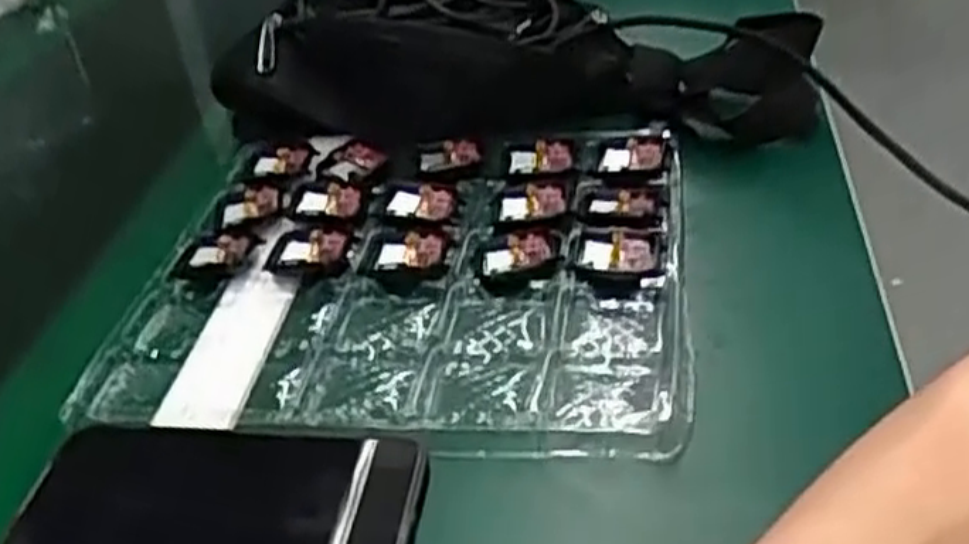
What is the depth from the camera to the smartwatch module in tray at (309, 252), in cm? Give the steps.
Opposite edges: (269, 255), (351, 255)
Actual size across the view ≈ 4.5 cm
Size in the image = 351 - 269 = 82 px
Focal length ≈ 1030 px
Distance from the camera = focal length * actual size / size in the image = 1030 * 4.5 / 82 = 56.5 cm
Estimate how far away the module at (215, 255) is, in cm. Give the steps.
Opposite edges: (171, 274), (260, 240)
Actual size across the view ≈ 5.3 cm
Size in the image = sqrt((260 - 171)^2 + (274 - 240)^2) = 95 px
Distance from the camera = focal length * actual size / size in the image = 1030 * 5.3 / 95 = 57.5 cm
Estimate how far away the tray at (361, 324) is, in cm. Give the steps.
Opposite edges: (59, 411), (695, 411)
Actual size across the view ≈ 34.0 cm
Size in the image = 695 - 59 = 636 px
Distance from the camera = focal length * actual size / size in the image = 1030 * 34.0 / 636 = 55.1 cm
